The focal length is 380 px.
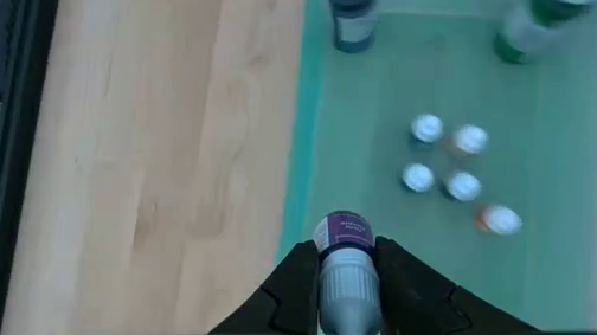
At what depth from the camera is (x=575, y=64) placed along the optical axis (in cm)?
28.6

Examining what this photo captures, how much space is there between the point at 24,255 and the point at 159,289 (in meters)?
0.133

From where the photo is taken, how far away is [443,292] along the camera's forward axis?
0.230ft

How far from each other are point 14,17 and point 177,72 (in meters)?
0.166

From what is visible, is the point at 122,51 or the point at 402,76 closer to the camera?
the point at 402,76

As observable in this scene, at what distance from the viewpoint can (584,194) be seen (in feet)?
0.904

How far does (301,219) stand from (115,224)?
0.162 metres

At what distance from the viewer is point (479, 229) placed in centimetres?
28.4

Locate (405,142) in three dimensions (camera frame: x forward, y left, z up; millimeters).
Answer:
(299, -84, 19)

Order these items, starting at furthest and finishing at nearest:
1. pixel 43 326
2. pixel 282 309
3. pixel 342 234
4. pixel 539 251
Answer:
pixel 43 326 → pixel 539 251 → pixel 342 234 → pixel 282 309

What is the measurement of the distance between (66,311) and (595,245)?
427 mm

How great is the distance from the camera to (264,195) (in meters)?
0.312

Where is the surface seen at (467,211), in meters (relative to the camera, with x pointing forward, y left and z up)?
(0.287, -0.128, -0.033)

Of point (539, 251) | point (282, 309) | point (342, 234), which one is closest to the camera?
point (282, 309)

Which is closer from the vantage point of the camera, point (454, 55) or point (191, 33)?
point (454, 55)

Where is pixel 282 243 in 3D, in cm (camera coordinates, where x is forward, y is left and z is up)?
(30.6, 1.3, -6.1)

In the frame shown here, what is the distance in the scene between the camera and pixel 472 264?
282mm

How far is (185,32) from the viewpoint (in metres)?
0.338

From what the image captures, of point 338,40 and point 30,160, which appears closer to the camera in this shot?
point 338,40

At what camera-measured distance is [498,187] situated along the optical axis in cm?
28.5

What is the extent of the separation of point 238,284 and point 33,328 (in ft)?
0.630

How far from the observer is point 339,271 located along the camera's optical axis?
0.288 ft

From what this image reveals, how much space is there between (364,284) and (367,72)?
0.823 feet
